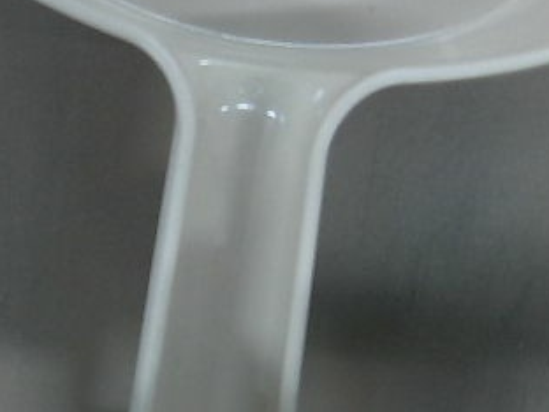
the spot at (380, 29) z-depth (metres): 0.228
estimated depth of the spot at (166, 266) (metres): 0.164
the spot at (124, 294) distance from lens (metres): 0.225
the spot at (498, 0) camera range (metres): 0.231
distance between the spot at (124, 294) and the spot at (284, 36) (metres): 0.082
the spot at (344, 34) z distance from camera (metres): 0.227
